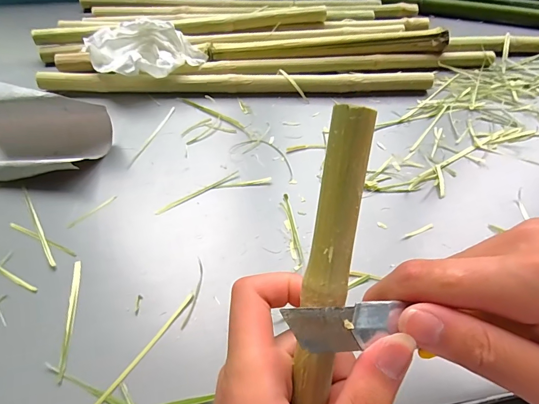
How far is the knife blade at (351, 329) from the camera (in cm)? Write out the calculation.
Opposite edges: (281, 315), (407, 305)
Actual size ≈ 5.2 cm
Size in the image = √((407 - 281)² + (315 - 305)²) = 126 px
Focal length ≈ 360 px
Distance = focal length × actual size / size in the image = 360 × 5.2 / 126 = 14.9 cm
